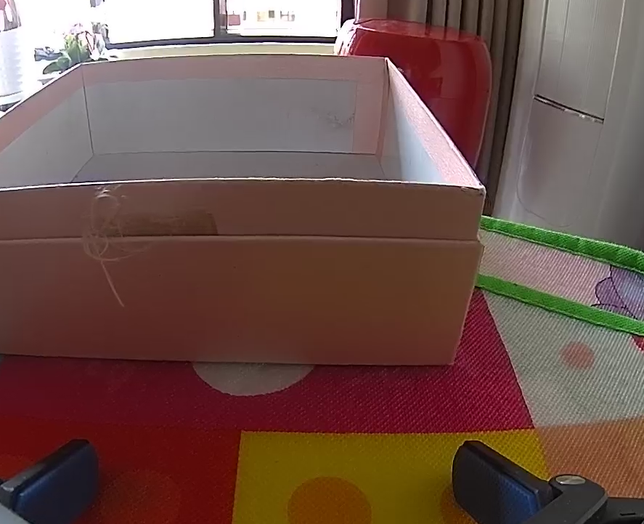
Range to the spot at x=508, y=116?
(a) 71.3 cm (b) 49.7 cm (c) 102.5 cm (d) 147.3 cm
c
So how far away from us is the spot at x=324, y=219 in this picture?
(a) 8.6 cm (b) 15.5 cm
b
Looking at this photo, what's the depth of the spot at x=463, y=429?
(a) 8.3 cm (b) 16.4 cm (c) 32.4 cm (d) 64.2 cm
b
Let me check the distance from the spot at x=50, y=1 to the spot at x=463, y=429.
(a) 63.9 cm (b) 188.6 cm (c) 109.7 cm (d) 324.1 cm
d
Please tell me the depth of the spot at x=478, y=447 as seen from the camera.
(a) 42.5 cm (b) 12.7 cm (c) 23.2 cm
b
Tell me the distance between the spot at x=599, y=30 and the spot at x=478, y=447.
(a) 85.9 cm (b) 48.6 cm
a
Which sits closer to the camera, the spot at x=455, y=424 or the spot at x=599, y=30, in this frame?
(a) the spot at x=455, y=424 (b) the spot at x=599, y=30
a
